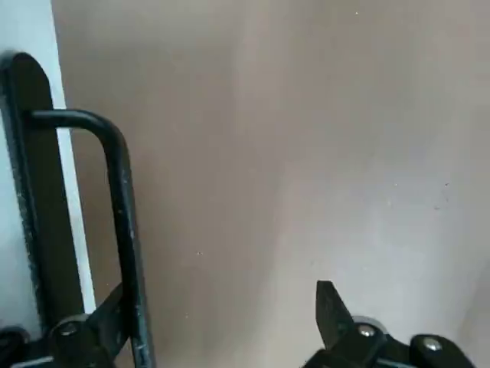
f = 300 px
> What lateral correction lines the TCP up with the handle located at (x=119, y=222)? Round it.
4 centimetres left
